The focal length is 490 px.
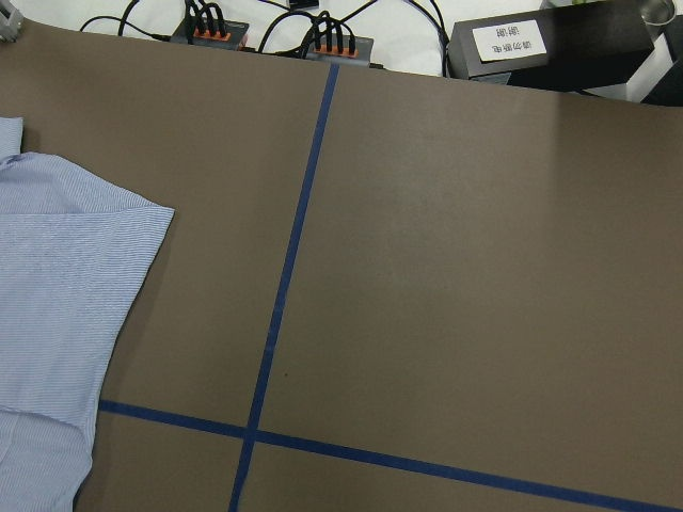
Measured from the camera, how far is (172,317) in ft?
1.573

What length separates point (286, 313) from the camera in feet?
1.564

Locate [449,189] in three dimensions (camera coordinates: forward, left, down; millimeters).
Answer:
(508, -110, -67)

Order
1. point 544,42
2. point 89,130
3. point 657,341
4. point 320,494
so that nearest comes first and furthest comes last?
point 320,494, point 657,341, point 89,130, point 544,42

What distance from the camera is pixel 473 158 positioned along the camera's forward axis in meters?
0.516

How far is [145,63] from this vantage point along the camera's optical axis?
562 millimetres

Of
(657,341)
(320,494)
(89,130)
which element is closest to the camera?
(320,494)

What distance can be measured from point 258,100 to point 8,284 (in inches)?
12.51

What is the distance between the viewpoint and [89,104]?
55.0 centimetres

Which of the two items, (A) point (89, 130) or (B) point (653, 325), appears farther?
(A) point (89, 130)

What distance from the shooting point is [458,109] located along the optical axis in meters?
0.533

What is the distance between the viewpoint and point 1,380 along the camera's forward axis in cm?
46.1

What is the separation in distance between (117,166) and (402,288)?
1.077 ft

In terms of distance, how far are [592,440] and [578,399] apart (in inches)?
1.39

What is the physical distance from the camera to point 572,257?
1.585 feet

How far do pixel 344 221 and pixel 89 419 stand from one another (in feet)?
0.985

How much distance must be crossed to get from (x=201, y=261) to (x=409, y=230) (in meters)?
0.211

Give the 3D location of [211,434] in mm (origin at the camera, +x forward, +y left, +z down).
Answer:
(447, 119, 163)

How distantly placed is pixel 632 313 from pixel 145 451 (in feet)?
1.537

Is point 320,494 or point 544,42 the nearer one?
point 320,494

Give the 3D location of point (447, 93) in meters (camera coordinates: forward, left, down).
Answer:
(0.539, -0.114, -0.176)

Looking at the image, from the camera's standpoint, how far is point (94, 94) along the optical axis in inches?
21.77

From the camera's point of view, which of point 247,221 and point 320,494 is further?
point 247,221
